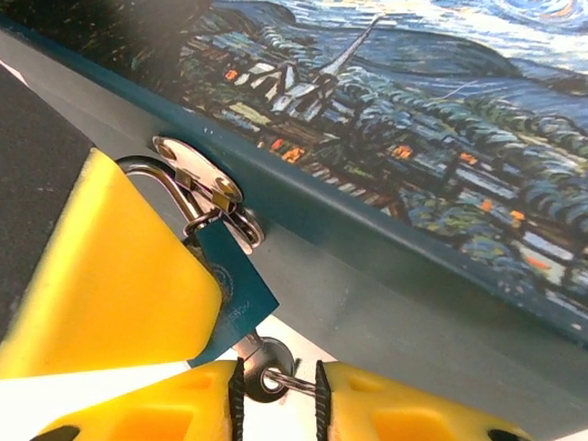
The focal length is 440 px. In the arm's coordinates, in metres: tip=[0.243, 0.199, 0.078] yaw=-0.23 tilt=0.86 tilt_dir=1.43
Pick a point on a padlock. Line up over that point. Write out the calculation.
Padlock: pixel (240, 298)
Going straight down, the gripper lands at: (299, 393)
Error right in the picture ≈ -0.008 m
Error up in the picture ≈ 0.017 m
Picture right, in the arm's axes = (cos(yaw), sin(yaw)) = (cos(-0.23), sin(-0.23)) = (0.974, -0.228)
Picture up, in the arm's axes = (-sin(yaw), cos(yaw)) = (0.228, 0.974)
Move = error right * picture right + error up * picture up = -0.008 * (0.974, -0.228) + 0.017 * (0.228, 0.974) = (-0.004, 0.018) m
Target = tip + move = (0.243, 0.199) + (-0.004, 0.018) = (0.239, 0.217) m
Length of the move = sqrt((-0.004)^2 + 0.018^2) = 0.018 m
Lined up to begin with (within 0.02 m)? 0.018 < 0.02, so yes
